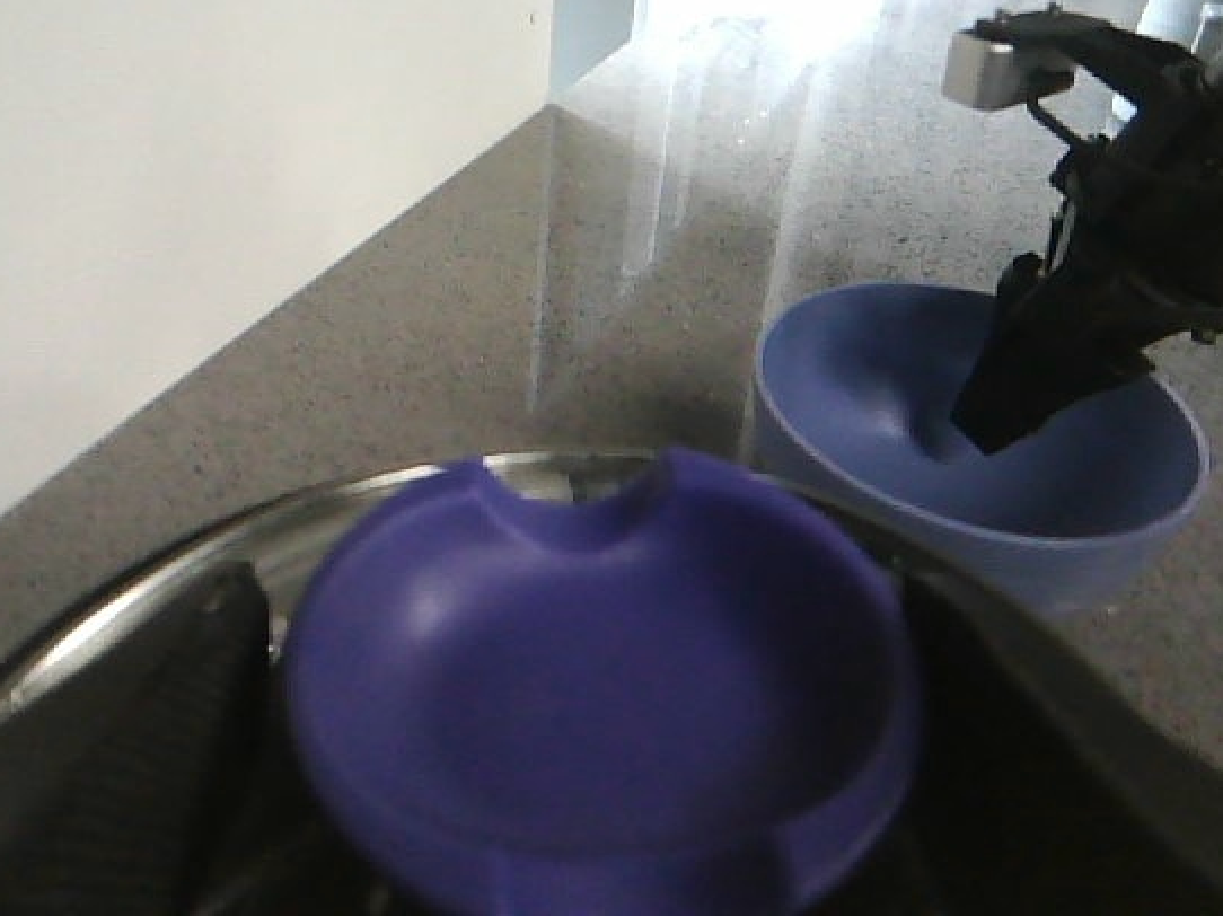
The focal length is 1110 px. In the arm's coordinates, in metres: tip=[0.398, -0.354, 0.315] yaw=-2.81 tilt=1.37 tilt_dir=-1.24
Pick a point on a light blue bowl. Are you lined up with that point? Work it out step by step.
Light blue bowl: pixel (883, 395)
Where the gripper would land if it went straight down: (584, 645)
Offset right in the image: about 0.130 m
Offset up in the image: about 0.288 m
Image right, in the arm's axes = (cos(yaw), sin(yaw)) = (cos(-2.81), sin(-2.81)) = (-0.946, -0.326)
Image up, in the arm's axes = (-sin(yaw), cos(yaw)) = (0.326, -0.946)
Move = offset right * image right + offset up * image up = 0.130 * (-0.946, -0.326) + 0.288 * (0.326, -0.946) = (-0.029, -0.315) m
New position = tip + move = (0.398, -0.354) + (-0.029, -0.315) = (0.369, -0.669) m
Length of the move = sqrt((-0.029)^2 + (-0.315)^2) = 0.316 m
Lined up (within 0.02 m)? 0.316 >= 0.02, so no
